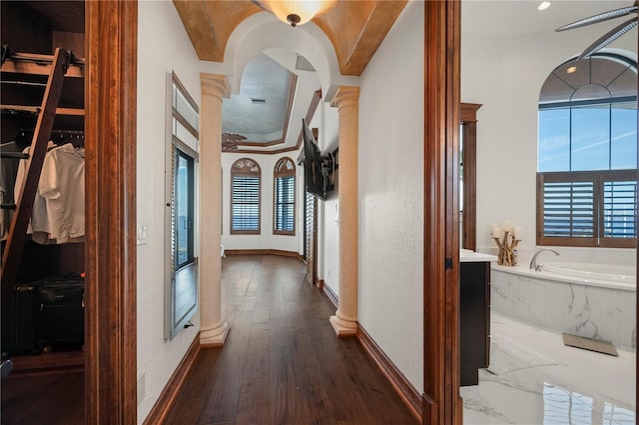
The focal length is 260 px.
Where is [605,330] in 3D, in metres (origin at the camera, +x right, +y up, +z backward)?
(2.96, -1.22, -2.71)

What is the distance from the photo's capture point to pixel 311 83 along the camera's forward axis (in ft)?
13.9

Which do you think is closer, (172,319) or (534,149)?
(172,319)

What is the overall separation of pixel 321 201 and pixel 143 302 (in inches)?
131

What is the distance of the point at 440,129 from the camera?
1474 mm

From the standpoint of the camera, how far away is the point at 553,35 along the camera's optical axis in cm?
394

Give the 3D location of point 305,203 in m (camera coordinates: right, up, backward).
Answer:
(-0.32, 0.20, -5.82)

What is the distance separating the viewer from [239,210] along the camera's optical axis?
28.0 ft

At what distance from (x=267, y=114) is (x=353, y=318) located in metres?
5.13

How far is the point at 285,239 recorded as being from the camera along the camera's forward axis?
8.19m

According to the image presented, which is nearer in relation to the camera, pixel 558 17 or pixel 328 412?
pixel 328 412

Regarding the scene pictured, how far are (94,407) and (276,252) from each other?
23.7 feet

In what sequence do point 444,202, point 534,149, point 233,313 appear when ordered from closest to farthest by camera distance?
point 444,202, point 233,313, point 534,149

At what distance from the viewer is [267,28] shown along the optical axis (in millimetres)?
2547

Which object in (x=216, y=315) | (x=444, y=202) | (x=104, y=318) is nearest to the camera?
(x=104, y=318)

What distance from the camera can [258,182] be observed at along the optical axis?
861 cm

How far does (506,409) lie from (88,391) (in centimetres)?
238

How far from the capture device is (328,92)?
2.91 m

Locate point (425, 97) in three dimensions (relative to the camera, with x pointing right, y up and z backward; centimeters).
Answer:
(63, 68, -155)

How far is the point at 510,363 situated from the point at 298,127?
580 cm

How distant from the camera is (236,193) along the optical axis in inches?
335

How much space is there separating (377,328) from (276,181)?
683cm
